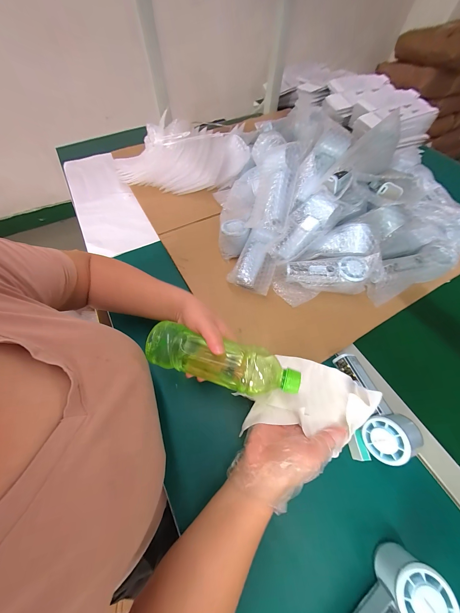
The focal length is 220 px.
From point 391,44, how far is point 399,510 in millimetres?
2723

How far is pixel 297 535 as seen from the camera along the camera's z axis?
0.34m

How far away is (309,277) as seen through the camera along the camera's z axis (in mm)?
439

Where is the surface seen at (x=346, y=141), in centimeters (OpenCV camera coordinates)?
(22.8, -32.5, 43.3)

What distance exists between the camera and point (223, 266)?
1.622 feet

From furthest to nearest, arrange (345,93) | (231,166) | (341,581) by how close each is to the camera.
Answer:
(345,93) → (231,166) → (341,581)

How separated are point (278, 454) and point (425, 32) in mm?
2222

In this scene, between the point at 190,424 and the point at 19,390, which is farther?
the point at 190,424

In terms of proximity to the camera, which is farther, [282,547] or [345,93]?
[345,93]

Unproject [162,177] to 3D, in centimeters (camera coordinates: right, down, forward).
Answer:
(-17.2, -32.9, 56.2)

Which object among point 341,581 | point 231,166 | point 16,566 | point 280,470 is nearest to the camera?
point 16,566

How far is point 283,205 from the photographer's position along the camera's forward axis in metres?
0.44

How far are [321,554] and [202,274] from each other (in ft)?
1.63

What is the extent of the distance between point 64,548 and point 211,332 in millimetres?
217

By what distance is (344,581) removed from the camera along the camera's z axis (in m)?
0.28

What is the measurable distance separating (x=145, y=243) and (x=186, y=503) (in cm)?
51.5

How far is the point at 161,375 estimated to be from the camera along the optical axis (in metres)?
0.40

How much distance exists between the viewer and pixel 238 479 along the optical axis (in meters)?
0.26

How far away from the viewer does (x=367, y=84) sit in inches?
26.70

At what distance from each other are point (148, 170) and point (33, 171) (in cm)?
113.4

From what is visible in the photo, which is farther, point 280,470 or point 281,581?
point 281,581

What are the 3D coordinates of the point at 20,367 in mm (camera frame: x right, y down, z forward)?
(-174, 51, 183)

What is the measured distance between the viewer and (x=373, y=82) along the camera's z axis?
0.69m
